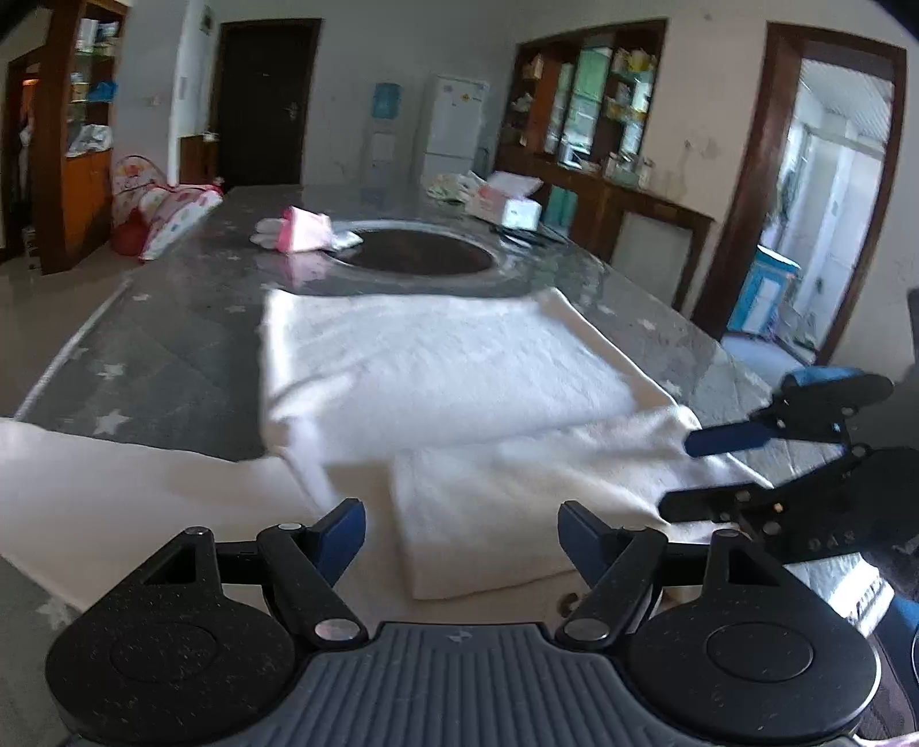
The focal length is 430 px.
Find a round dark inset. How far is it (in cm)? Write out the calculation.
Position in the image: (390, 250)
Endpoints: (353, 247), (494, 259)
Span in pixels = sqrt((494 - 353)^2 + (259 - 247)^2) = 142 px
Real span: about 19.0 cm
Distance from the camera = focal length * real span / span in pixels = 430 * 19.0 / 142 = 57.5 cm
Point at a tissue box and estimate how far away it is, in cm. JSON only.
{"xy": [489, 203], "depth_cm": 74.3}
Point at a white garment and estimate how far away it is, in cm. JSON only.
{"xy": [477, 512], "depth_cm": 18.9}
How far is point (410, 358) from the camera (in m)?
0.292
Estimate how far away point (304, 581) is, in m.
0.072
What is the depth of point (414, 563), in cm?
16.0
